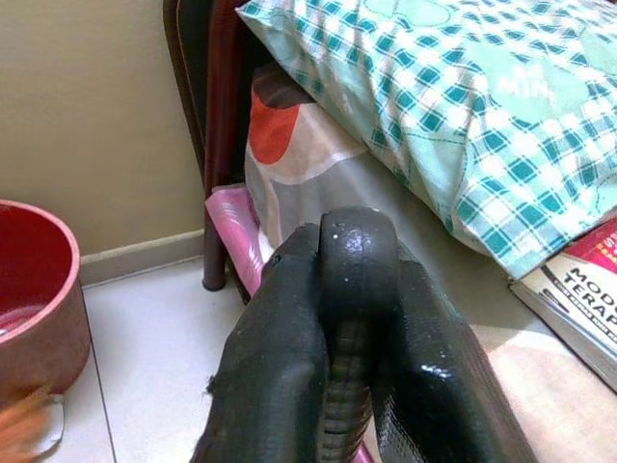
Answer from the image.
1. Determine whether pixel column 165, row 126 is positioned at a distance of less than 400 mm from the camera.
nope
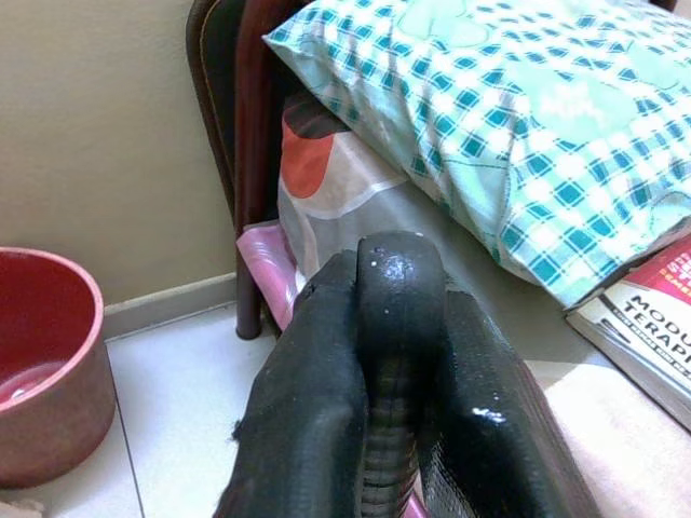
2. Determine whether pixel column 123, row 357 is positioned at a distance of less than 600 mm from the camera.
nope
